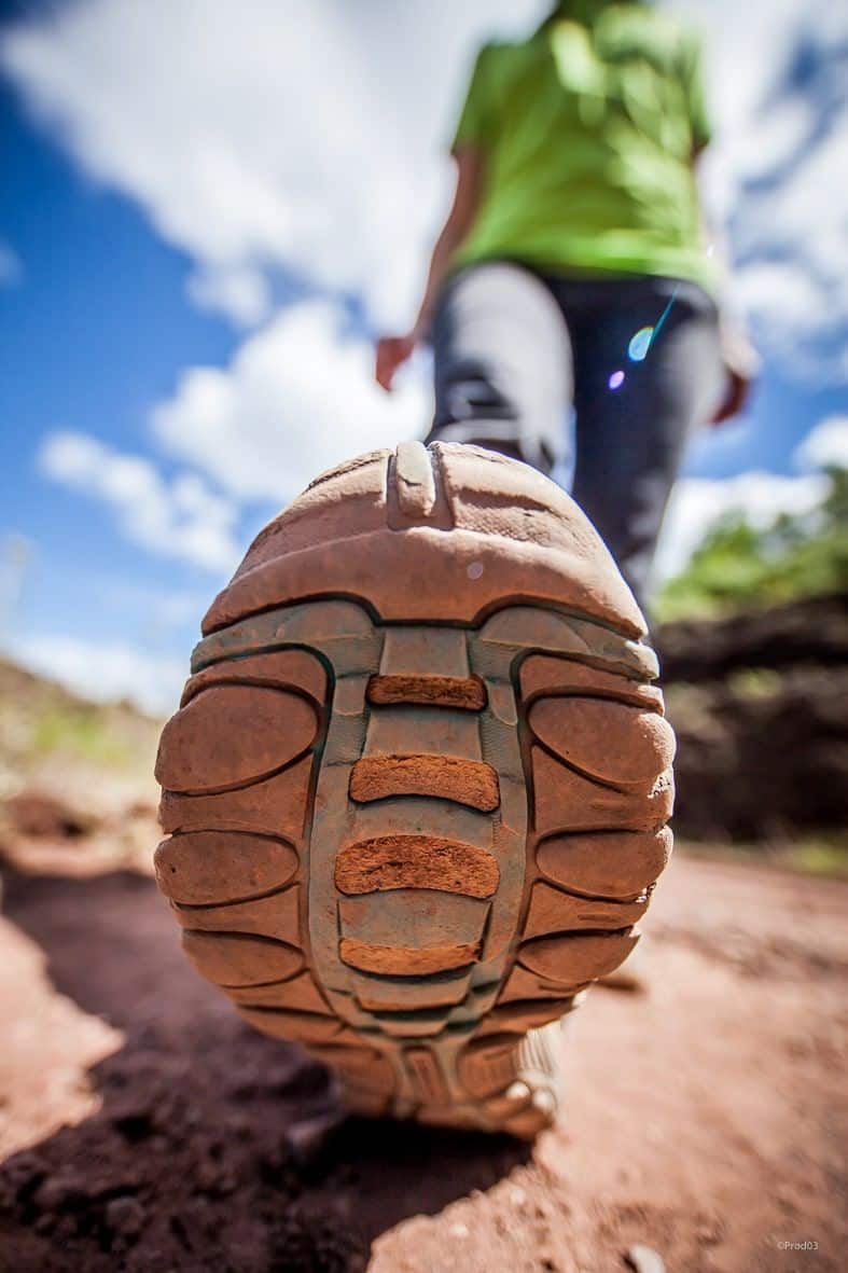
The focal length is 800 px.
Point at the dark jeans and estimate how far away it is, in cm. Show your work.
Position in the image: (569, 365)
Opposite edges: (447, 284), (679, 462)
Size in pixels = sqrt((679 - 447)^2 + (462 - 284)^2) = 292 px
True size ≈ 40.0 cm
Depth = focal length * true size / size in pixels = 800 * 40.0 / 292 = 109.6 cm
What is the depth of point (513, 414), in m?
0.943
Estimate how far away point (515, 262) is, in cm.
113.8
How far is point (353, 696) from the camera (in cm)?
63.5
